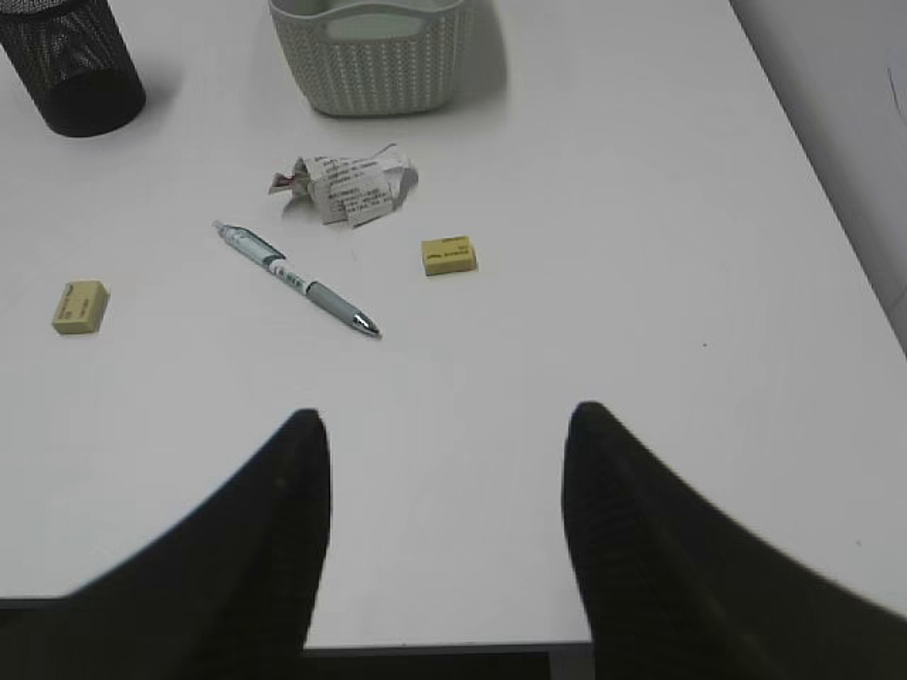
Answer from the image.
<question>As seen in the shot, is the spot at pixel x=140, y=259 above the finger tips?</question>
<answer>yes</answer>
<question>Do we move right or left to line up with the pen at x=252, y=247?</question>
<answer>left</answer>
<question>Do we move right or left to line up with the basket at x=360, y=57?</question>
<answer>left</answer>
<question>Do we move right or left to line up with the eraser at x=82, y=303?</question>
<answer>left</answer>
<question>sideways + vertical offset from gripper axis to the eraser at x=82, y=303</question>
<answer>21.4 centimeters left / 9.5 centimeters down</answer>
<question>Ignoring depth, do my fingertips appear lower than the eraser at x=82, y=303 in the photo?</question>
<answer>yes</answer>
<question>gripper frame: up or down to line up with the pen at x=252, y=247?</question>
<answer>down</answer>
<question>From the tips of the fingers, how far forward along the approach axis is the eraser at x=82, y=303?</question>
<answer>29.1 centimeters</answer>
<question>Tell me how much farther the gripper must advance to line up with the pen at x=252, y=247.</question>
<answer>33.2 centimeters</answer>
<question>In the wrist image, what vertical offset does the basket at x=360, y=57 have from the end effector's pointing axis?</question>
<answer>3.5 centimeters up</answer>
